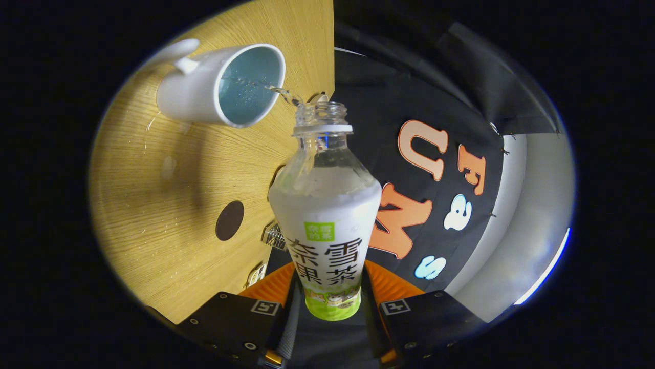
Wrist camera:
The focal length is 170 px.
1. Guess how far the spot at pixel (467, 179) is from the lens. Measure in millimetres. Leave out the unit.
793
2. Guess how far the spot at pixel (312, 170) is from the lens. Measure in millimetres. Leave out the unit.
78
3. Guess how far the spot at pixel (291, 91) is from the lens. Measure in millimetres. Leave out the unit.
394
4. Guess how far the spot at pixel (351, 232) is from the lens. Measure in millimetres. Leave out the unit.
78
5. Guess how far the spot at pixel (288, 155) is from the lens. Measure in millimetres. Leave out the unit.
611
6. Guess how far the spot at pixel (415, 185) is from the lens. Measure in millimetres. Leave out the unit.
757
